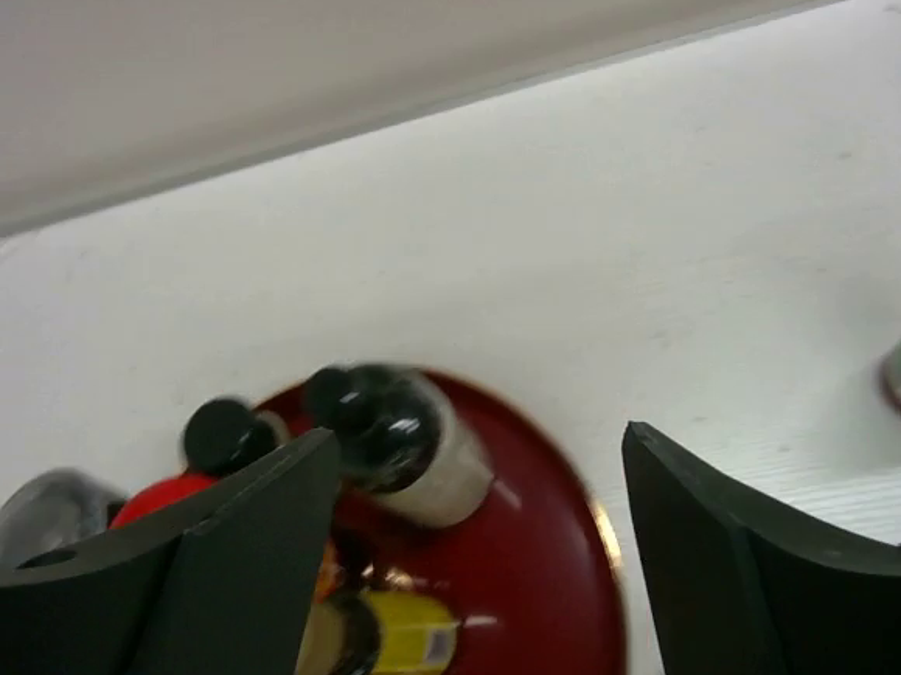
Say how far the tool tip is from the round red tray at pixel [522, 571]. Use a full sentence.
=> From the fingertips, the distance to the round red tray at pixel [522, 571] comes to 21.1 cm.
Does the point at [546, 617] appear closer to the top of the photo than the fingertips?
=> No.
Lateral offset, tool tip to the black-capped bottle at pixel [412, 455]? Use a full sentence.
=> For the fingers to line up with the black-capped bottle at pixel [412, 455], the hand should shift 3.2 cm to the left.
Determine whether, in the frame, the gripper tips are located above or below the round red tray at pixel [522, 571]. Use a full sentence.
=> In the frame, the gripper tips are above the round red tray at pixel [522, 571].
